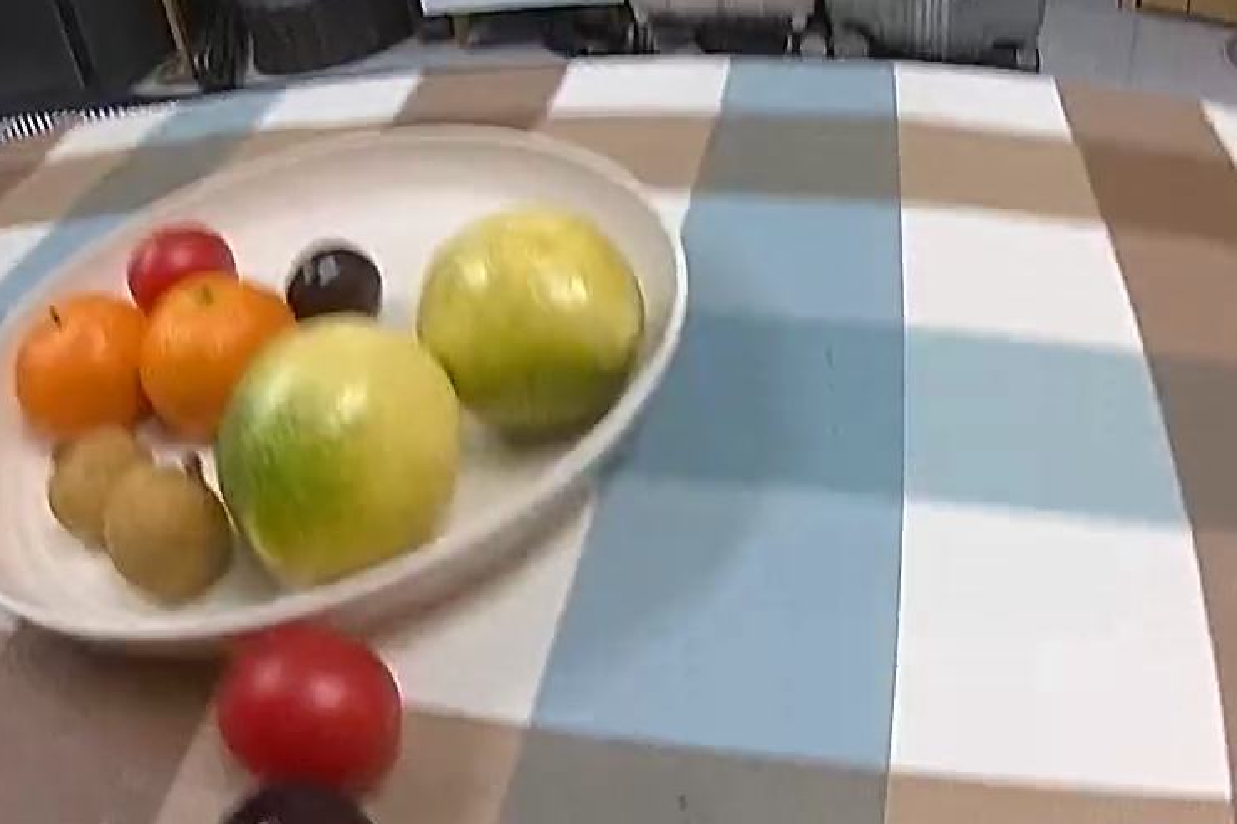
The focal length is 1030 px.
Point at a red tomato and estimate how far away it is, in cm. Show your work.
Position in the image: (308, 702)
Edge pixels: (219, 692), (401, 719)
Size in pixels = √((401 − 219)² + (719 − 692)²) = 184 px
Actual size ≈ 3.2 cm
Depth = focal length × actual size ÷ size in pixels = 1030 × 3.2 ÷ 184 = 17.9 cm
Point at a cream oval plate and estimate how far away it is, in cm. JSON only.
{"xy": [410, 188], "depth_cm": 30.5}
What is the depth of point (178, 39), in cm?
183.3
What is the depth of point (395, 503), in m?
0.188
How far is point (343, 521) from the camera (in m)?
0.186
